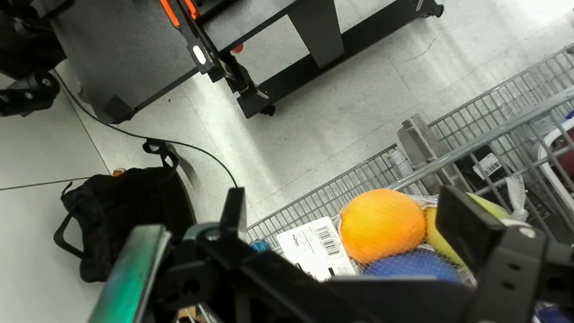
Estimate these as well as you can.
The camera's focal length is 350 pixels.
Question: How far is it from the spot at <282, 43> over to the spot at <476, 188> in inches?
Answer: approx. 27.5 inches

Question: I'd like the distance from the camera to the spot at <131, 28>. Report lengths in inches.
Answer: approx. 15.7 inches

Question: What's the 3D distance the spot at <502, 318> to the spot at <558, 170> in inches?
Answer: approx. 34.5 inches

